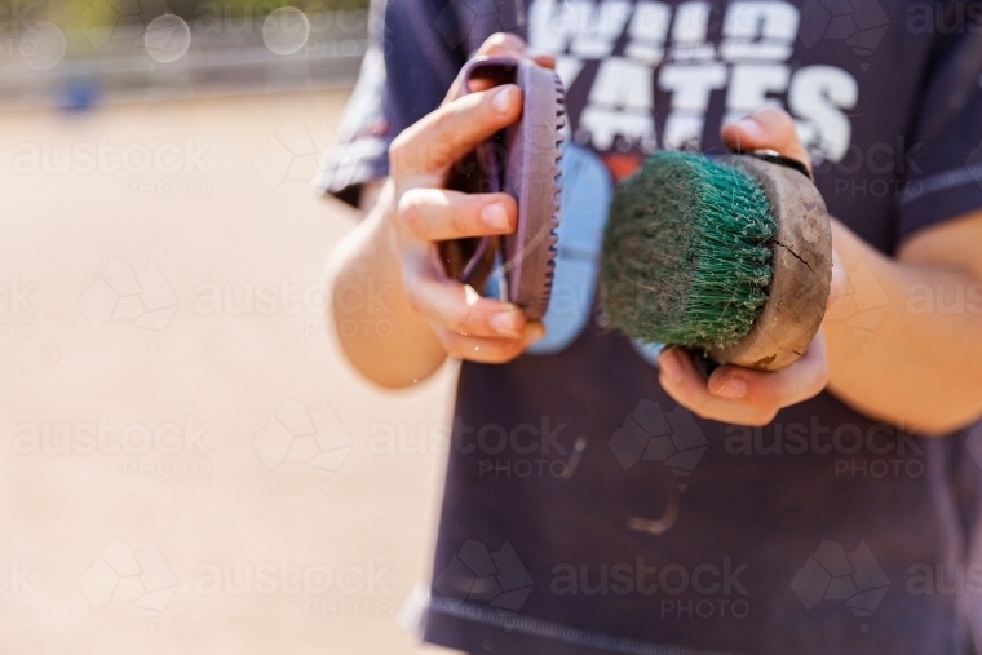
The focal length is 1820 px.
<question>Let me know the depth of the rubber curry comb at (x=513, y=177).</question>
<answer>75.2 cm.</answer>
